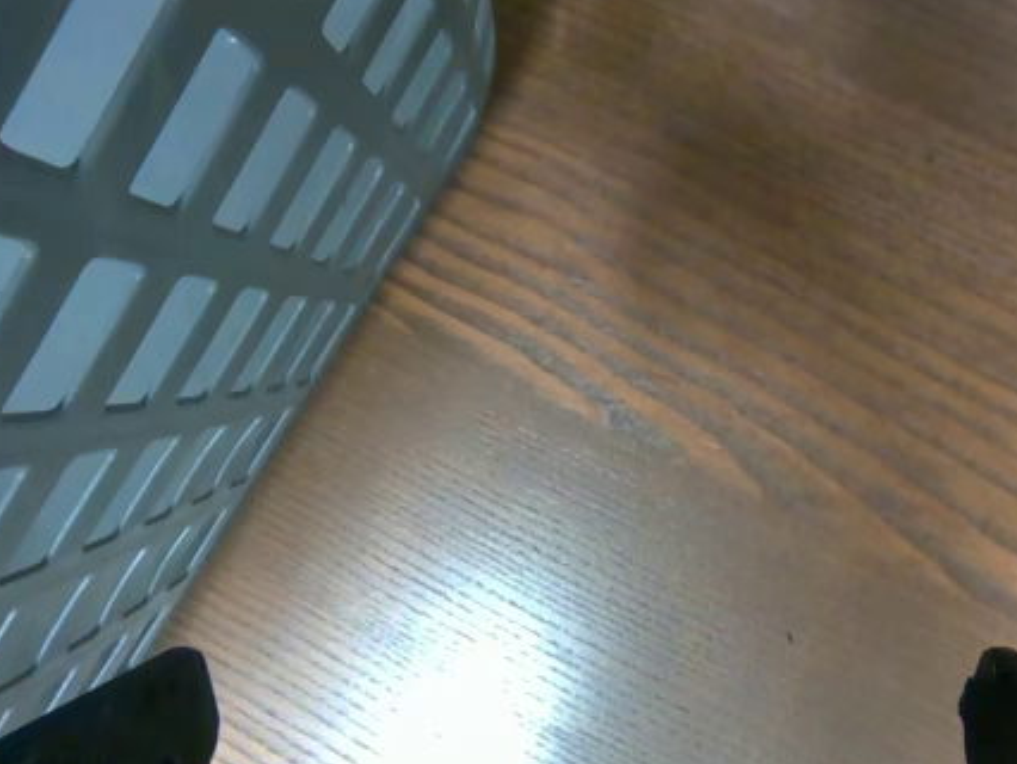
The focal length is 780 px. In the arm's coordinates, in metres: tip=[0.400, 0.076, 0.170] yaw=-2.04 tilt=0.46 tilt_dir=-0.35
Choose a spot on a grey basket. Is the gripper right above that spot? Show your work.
Grey basket: pixel (132, 168)
Going straight down, the gripper lands at: (607, 517)
Error right in the picture ~ -0.059 m
Error up in the picture ~ 0.066 m
Picture right, in the arm's axes = (cos(yaw), sin(yaw)) = (cos(-2.04), sin(-2.04)) = (-0.452, -0.892)
Picture up, in the arm's axes = (-sin(yaw), cos(yaw)) = (0.892, -0.452)
Move = error right * picture right + error up * picture up = -0.059 * (-0.452, -0.892) + 0.066 * (0.892, -0.452) = (0.086, 0.023) m
Goal = tip + move = (0.400, 0.076) + (0.086, 0.023) = (0.486, 0.099) m
Distance to move = sqrt(0.086**2 + 0.023**2) = 0.089 m
Lined up (within 0.02 m)? 0.089 >= 0.02, so no
